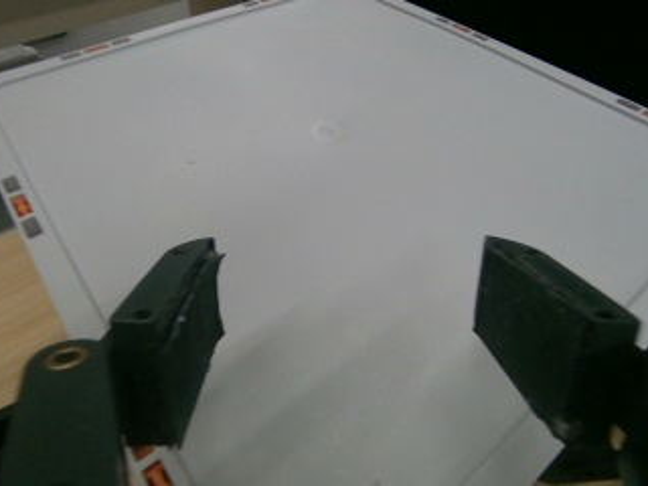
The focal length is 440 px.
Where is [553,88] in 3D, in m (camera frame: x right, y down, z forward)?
(0.110, -0.075, 0.216)

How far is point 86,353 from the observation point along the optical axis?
0.210 ft

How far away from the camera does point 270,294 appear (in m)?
0.132

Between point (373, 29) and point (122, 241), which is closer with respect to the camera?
point (122, 241)

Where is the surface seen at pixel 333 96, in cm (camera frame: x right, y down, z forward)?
(0.4, -6.8, 20.5)

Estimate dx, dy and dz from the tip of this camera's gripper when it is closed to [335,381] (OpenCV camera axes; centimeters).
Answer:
(-0.1, 2.9, 0.2)

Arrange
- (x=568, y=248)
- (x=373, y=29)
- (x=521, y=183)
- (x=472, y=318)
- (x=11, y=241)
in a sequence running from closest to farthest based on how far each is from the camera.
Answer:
(x=472, y=318)
(x=568, y=248)
(x=521, y=183)
(x=373, y=29)
(x=11, y=241)

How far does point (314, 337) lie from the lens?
12.4cm

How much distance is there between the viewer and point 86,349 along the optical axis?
2.54 inches

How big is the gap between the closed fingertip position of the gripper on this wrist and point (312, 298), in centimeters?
2.1

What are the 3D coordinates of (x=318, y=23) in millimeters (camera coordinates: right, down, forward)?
(-3, -128, 255)

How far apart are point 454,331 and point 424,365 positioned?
0.049 ft

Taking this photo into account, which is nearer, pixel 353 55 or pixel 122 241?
pixel 122 241

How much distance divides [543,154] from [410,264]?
8.5 centimetres

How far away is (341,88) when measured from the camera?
20.9 centimetres

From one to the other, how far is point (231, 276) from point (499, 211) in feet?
0.318

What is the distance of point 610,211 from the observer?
0.534 feet

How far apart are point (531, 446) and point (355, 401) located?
41 mm

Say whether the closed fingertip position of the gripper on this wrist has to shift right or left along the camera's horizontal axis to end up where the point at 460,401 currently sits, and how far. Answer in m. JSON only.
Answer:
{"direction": "right", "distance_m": 0.031}

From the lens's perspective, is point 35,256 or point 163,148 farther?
point 163,148

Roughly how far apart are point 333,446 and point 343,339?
0.029 metres

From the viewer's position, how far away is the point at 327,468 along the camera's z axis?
101mm

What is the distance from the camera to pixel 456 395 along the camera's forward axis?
115 millimetres

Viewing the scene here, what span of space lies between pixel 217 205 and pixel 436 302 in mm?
81

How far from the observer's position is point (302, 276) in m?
0.137

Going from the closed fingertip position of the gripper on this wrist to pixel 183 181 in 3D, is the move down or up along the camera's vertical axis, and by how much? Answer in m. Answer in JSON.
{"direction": "up", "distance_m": 0.031}

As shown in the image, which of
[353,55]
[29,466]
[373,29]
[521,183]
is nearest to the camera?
[29,466]
